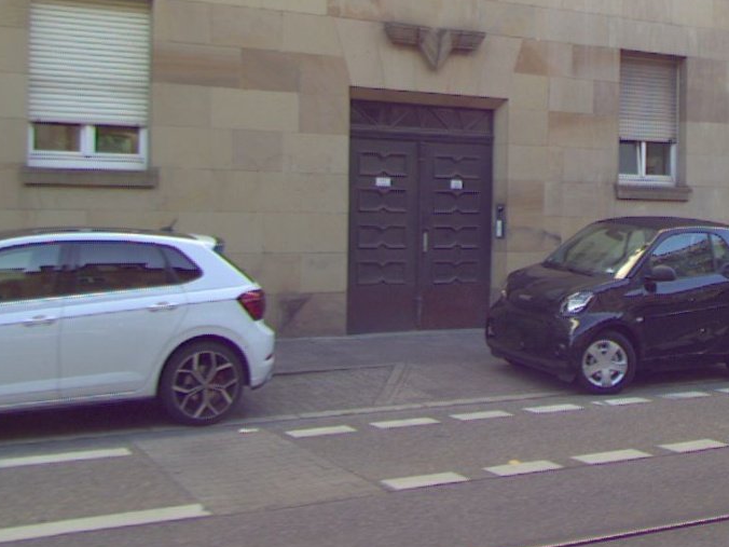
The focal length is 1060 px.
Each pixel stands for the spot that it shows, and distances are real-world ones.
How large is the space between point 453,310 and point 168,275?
5961mm

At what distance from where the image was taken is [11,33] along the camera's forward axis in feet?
37.1

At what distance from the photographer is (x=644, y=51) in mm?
14745

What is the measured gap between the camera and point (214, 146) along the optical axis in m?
12.2

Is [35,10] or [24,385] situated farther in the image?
[35,10]

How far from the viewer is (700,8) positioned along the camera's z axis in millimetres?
14865

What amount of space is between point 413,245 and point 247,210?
90.5 inches

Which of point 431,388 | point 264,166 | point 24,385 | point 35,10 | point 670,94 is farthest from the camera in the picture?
point 670,94

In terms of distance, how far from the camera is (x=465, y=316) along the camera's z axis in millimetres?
13967

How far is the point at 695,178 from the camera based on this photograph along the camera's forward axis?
15.0 m

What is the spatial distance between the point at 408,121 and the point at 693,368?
23.6ft

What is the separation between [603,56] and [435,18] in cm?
265

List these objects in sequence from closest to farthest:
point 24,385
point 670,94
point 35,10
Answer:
1. point 24,385
2. point 35,10
3. point 670,94

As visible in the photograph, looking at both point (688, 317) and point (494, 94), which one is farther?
point (494, 94)

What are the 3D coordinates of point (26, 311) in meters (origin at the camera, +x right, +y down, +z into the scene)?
(-2.35, 0.24, 7.90)

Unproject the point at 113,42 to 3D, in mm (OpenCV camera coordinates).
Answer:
(-2696, -2436, 11893)

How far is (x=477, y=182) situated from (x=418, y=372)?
424 cm

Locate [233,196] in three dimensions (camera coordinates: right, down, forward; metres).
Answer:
(-1.46, -0.85, 12.36)

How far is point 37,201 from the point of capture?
1154cm

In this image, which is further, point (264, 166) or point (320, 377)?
point (264, 166)

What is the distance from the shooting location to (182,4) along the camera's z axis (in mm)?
11970

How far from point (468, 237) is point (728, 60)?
16.1ft

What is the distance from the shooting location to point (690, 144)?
1489 cm
